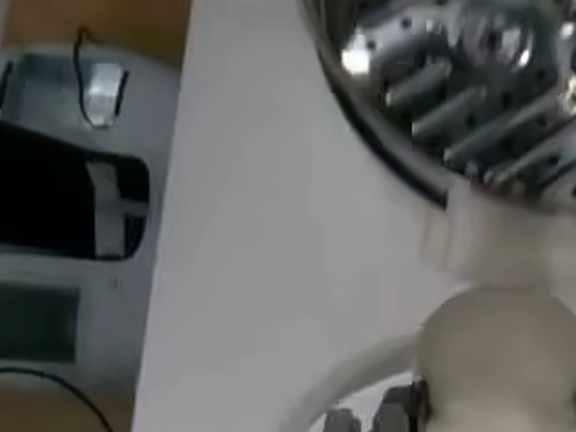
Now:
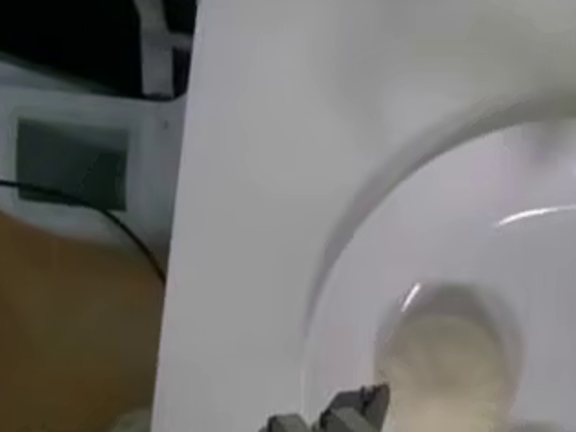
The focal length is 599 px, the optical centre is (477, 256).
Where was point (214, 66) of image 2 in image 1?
[166, 318]
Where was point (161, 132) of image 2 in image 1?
[112, 290]
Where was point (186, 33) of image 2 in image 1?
[139, 201]
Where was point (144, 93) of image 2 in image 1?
[97, 255]
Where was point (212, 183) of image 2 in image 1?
[163, 414]
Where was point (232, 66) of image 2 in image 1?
[181, 317]
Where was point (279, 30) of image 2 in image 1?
[220, 287]
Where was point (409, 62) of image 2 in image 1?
[324, 310]
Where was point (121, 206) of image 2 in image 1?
[70, 359]
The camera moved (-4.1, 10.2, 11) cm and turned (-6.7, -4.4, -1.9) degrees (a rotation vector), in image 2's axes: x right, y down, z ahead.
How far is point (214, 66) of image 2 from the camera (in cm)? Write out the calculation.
In image 1: (166, 318)
Lens distortion: small
Corrected for the turn = (166, 318) rotated by (6.7, 4.4, 1.9) degrees = (223, 238)
Shift in y = 238 - 66 = 172 px
Pixels from centre = 238 - 256 = -18 px
Depth = (focal length · move down - pixels from centre · move ahead) / shift = (599 · 10.2 - (-18) · 11) / 172 = (6109.8 - (-198)) / 172 = 6307.8 / 172 = 36.7 cm
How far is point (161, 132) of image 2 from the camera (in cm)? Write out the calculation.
In image 1: (112, 290)
Lens distortion: small
Corrected for the turn = (112, 290) rotated by (6.7, 4.4, 1.9) degrees = (172, 209)
Shift in y = 209 - 132 = 77 px
Pixels from centre = 209 - 256 = -47 px
Depth = (focal length · move down - pixels from centre · move ahead) / shift = (599 · 10.2 - (-47) · 11) / 77 = (6109.8 - (-517)) / 77 = 6626.8 / 77 = 86.1 cm
